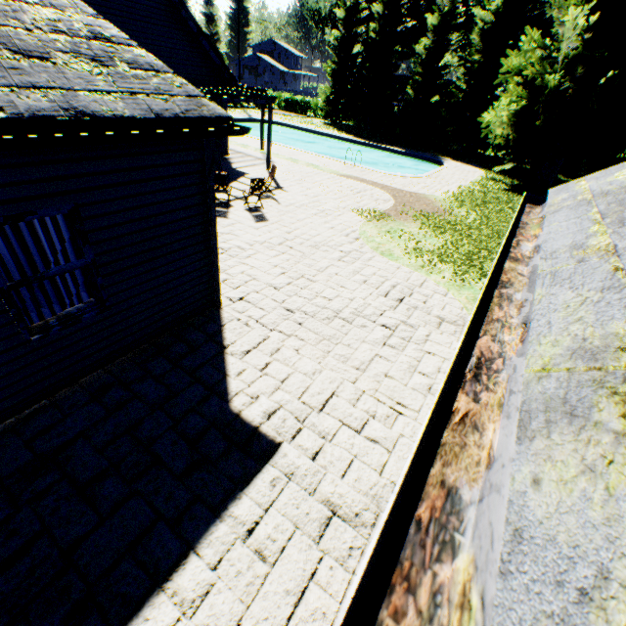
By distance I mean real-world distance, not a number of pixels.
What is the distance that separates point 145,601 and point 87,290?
154 inches

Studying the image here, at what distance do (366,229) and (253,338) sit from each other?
279 inches

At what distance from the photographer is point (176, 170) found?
462 centimetres

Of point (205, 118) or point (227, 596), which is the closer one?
point (227, 596)

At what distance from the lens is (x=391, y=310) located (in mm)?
7348

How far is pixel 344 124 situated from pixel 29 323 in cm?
4190

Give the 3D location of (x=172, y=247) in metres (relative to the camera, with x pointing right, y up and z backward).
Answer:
(-2.31, 1.07, -5.14)

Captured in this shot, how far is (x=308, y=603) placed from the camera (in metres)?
3.08

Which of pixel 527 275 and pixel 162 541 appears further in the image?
pixel 162 541

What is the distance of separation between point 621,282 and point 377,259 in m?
8.40

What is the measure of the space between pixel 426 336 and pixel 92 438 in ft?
19.8

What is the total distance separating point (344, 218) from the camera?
11.9 meters

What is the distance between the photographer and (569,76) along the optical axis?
58.4 ft

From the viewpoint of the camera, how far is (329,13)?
44.7 metres

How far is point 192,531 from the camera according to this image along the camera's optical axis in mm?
3426

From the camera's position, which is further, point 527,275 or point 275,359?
point 275,359

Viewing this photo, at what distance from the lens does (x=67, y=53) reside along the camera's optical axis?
340 centimetres

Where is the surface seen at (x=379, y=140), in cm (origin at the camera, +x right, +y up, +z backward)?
(651, 1703, -3088)

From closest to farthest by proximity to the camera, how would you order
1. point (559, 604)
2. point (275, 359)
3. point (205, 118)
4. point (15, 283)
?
point (559, 604) → point (15, 283) → point (205, 118) → point (275, 359)

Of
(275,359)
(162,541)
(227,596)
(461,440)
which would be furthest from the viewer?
(275,359)

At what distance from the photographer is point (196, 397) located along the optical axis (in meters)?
4.79

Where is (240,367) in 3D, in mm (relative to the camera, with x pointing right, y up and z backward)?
(-1252, -933, -5379)

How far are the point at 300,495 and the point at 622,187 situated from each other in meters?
4.28
